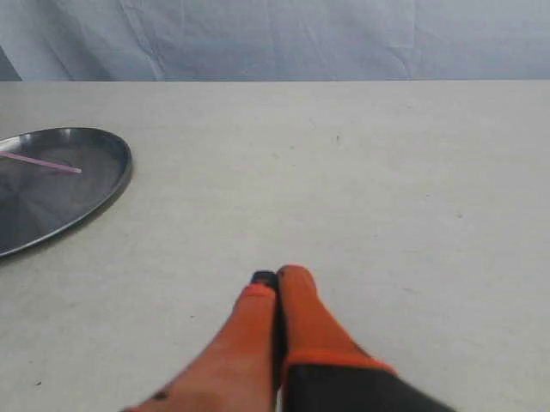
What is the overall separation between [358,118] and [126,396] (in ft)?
1.309

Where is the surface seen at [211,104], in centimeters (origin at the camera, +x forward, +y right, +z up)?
(63.4, -9.3, 12.7)

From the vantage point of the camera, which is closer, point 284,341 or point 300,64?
point 284,341

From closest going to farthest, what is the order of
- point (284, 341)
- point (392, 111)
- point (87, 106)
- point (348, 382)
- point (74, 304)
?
point (348, 382) < point (284, 341) < point (74, 304) < point (392, 111) < point (87, 106)

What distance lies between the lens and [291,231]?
383 mm

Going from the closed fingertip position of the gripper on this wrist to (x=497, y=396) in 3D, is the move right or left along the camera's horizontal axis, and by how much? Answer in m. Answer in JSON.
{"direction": "right", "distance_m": 0.128}

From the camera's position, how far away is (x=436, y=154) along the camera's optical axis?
0.451 meters

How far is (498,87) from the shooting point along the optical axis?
1.832 feet

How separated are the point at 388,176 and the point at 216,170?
18.8 centimetres

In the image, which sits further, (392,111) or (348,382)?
(392,111)

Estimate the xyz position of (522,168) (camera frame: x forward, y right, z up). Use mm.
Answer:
(413, 240, 20)

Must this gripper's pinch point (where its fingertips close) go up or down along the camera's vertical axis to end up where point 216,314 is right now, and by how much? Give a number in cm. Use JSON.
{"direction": "down", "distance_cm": 6.1}

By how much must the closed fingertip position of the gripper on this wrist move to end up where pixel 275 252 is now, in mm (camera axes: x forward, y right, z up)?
(244, 0, -21)

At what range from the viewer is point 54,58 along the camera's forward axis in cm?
88.7

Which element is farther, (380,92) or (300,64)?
(300,64)

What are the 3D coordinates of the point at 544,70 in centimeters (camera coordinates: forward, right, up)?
(64.3, 40.7, 17.8)

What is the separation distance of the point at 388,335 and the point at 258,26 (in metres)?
0.597

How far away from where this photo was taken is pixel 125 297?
0.345 metres

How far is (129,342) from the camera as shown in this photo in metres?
0.308

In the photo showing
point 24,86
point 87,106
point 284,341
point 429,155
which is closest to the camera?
point 284,341

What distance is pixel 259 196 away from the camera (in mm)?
430

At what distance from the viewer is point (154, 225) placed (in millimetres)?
415

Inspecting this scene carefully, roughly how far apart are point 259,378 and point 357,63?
0.724m

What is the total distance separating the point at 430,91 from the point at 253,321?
556 millimetres

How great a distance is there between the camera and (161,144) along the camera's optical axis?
550mm

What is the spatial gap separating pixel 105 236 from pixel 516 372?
1.151ft

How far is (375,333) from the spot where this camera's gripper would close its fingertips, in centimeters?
19.4
